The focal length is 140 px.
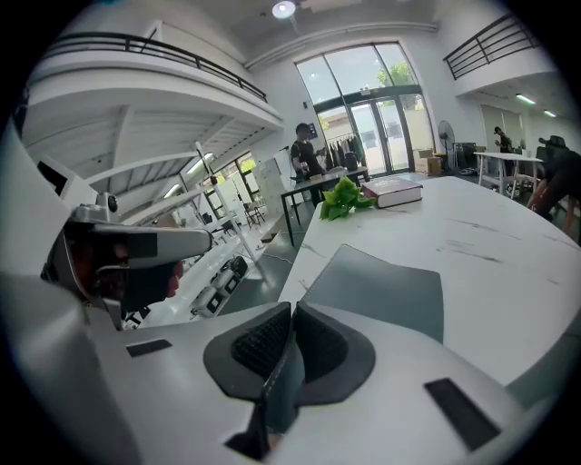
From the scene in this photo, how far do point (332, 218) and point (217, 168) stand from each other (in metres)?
5.634

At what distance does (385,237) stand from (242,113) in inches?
123.20

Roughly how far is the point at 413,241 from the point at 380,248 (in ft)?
0.229

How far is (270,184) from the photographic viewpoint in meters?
4.140

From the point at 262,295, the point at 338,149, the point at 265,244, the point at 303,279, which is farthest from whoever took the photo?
the point at 338,149

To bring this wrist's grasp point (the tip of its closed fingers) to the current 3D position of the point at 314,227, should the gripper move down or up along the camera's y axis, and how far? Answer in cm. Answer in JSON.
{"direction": "up", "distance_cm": 7.7}

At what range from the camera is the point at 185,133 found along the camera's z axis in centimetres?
201.9

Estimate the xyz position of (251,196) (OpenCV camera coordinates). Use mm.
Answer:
(-1588, -1401, 4814)

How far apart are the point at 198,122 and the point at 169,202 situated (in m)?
2.282

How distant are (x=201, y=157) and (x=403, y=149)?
4976mm

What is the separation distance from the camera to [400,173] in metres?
3.407

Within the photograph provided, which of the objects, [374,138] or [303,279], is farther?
[374,138]

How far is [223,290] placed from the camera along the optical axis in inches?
63.11

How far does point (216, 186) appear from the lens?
1.497 m

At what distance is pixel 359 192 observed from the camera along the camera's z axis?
405 millimetres

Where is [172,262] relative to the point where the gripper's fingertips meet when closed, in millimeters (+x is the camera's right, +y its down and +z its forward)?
(-122, -23, 9)

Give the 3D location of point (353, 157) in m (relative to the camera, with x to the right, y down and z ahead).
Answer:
(0.682, -0.891, 1.392)

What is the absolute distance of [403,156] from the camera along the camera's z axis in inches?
124.76

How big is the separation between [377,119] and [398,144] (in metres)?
0.968

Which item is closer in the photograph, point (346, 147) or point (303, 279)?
point (303, 279)

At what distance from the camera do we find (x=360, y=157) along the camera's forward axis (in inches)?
129.50

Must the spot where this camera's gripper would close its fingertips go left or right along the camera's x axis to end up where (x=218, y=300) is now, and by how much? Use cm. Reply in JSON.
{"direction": "left", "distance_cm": 95.3}

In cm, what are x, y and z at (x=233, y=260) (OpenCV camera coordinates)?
(-93.6, 39.3, 200.5)

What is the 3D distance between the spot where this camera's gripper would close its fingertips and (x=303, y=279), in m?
0.148

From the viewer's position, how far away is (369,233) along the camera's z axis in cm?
29.9

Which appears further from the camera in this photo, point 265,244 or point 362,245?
point 265,244

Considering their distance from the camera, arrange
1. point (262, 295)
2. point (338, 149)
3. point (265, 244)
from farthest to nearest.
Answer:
point (338, 149) > point (265, 244) > point (262, 295)
